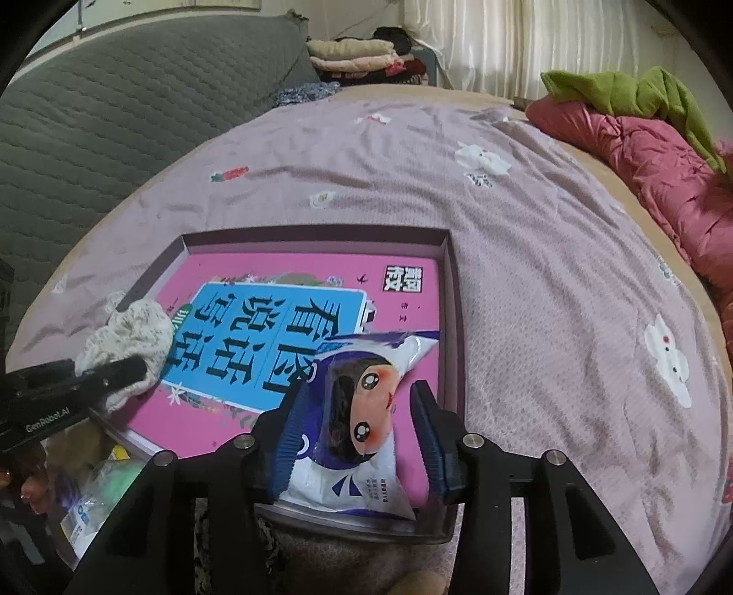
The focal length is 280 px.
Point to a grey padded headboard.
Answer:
(115, 115)

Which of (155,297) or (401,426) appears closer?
(401,426)

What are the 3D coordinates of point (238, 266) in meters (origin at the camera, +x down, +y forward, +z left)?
(-0.049, 0.267, 0.125)

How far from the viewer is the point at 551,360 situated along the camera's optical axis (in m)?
0.166

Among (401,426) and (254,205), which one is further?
(254,205)

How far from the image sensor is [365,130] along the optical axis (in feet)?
1.574

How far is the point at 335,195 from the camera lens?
0.323m

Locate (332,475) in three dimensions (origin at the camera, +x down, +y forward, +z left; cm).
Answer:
(7.2, 11.1, 1.3)

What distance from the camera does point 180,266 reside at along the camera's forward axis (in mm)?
280

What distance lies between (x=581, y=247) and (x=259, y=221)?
377 mm

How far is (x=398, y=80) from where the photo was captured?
123.9 centimetres

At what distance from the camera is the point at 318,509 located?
10.8 cm

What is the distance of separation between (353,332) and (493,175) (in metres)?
0.310

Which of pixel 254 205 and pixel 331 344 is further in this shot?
pixel 254 205

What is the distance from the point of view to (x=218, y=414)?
6.32 inches

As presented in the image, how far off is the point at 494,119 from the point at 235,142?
63.5cm

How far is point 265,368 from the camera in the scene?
0.602 feet

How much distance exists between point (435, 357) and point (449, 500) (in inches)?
4.66
